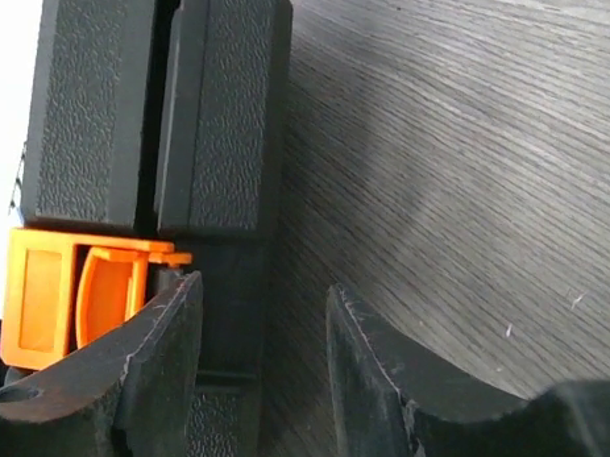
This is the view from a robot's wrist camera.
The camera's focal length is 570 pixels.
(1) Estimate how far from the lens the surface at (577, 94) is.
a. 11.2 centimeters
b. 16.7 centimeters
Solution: b. 16.7 centimeters
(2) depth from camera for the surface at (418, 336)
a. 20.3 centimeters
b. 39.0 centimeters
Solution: a. 20.3 centimeters
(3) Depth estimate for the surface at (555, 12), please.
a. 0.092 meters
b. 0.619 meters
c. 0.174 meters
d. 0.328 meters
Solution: c. 0.174 meters
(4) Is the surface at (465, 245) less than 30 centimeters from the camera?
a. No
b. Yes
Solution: b. Yes
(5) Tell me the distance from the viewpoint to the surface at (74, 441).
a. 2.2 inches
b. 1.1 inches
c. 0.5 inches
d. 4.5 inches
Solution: a. 2.2 inches
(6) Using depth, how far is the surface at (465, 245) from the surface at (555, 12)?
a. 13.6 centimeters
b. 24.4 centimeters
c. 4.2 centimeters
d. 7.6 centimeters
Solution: d. 7.6 centimeters
